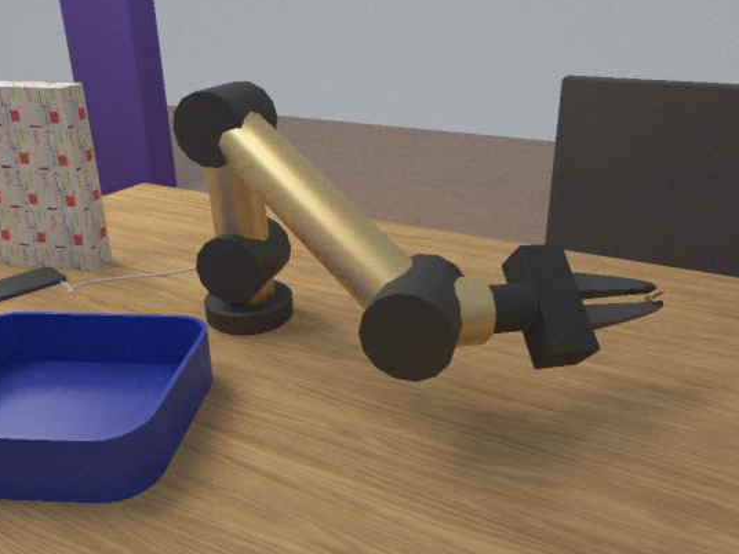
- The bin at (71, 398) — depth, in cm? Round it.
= 75
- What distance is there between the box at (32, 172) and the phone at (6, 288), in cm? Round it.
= 19
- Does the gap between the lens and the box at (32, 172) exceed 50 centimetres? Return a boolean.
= true
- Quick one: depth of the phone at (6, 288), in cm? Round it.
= 102
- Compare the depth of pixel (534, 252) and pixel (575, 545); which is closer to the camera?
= pixel (575, 545)
